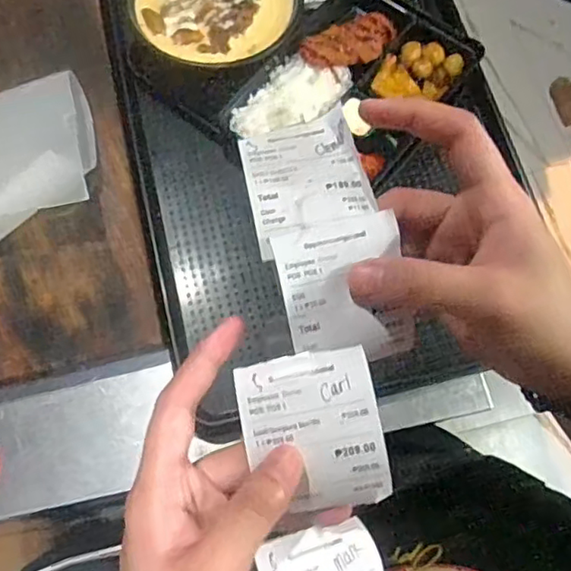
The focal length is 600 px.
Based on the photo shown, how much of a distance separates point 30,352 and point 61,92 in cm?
25.8

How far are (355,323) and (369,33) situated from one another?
539 mm

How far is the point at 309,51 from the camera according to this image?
2.212 ft

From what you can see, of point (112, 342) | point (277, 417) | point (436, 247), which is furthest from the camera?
point (112, 342)

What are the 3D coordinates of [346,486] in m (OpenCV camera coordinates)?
(0.025, 0.082, 0.247)

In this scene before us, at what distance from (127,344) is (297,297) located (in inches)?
14.62

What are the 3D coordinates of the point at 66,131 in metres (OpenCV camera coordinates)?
(-0.213, -0.150, 0.589)

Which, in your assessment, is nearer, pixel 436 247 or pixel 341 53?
pixel 436 247

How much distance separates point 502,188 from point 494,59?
5.427 ft

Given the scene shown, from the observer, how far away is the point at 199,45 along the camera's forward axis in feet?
2.140

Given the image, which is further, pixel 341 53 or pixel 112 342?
pixel 341 53

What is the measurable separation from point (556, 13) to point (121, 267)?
1704mm

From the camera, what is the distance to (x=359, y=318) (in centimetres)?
26.2

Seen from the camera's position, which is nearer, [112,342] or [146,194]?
[112,342]

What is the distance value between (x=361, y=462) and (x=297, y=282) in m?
0.078

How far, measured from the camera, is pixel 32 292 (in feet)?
1.959

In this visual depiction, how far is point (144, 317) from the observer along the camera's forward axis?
1.951ft

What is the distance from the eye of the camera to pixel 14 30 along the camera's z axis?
2.272 feet

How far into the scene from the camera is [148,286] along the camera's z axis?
1.979ft

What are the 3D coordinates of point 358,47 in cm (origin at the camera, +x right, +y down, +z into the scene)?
(8.3, -27.0, 68.5)

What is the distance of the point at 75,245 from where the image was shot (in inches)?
24.09

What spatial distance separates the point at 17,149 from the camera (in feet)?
1.925

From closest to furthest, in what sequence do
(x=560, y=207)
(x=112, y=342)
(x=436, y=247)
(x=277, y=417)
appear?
(x=277, y=417)
(x=436, y=247)
(x=112, y=342)
(x=560, y=207)
